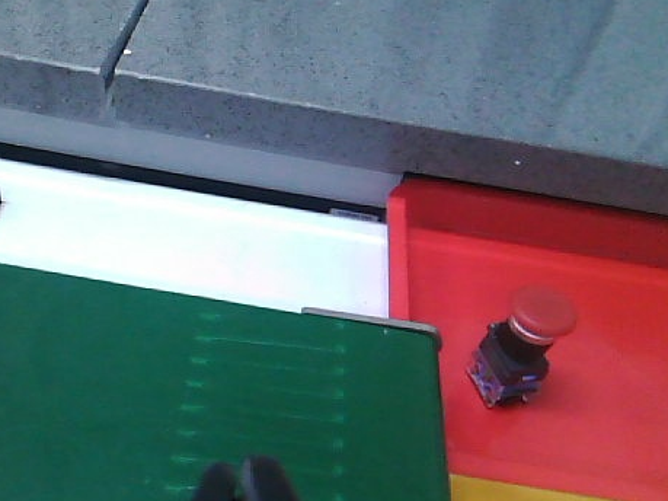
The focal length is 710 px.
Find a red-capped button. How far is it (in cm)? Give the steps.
Position in the image: (545, 315)
Opposite edges: (511, 313), (575, 313)
Apparent span = 575 - 511 = 64 px
True span: about 3.4 cm
Distance from the camera = focal length * true span / apparent span = 710 * 3.4 / 64 = 37.7 cm
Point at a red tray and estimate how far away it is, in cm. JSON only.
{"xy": [611, 428], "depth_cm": 43.5}
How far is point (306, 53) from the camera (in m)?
0.53
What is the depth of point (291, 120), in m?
0.49
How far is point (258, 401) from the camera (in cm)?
34.6
